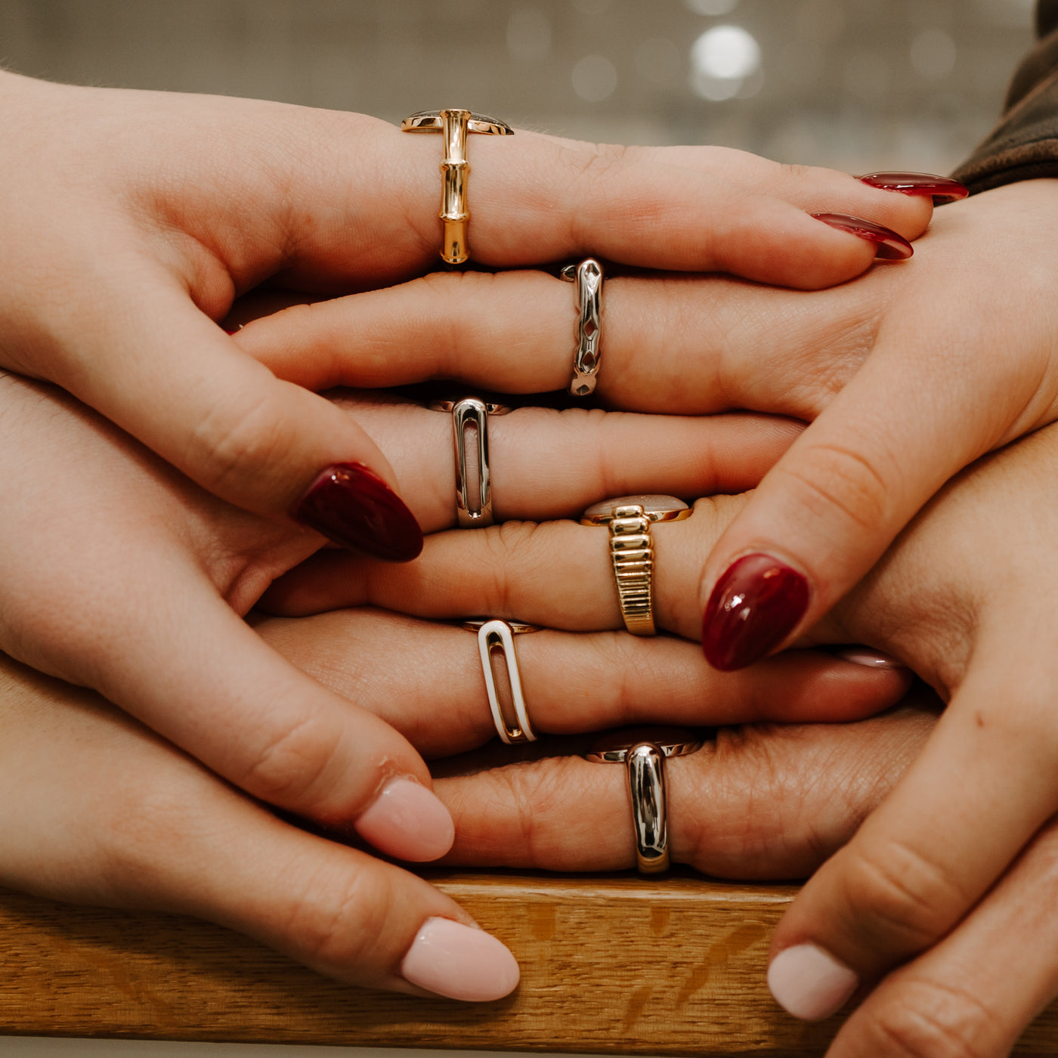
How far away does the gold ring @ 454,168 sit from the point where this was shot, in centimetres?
16.2 centimeters
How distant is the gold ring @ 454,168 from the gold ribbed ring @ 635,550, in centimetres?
5.8 centimeters
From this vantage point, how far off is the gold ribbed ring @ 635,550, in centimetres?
16.1 centimeters
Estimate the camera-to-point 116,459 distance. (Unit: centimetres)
15.3 centimeters
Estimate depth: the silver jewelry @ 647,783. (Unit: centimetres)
15.7 centimeters
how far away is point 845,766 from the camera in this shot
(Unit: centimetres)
15.6 centimeters
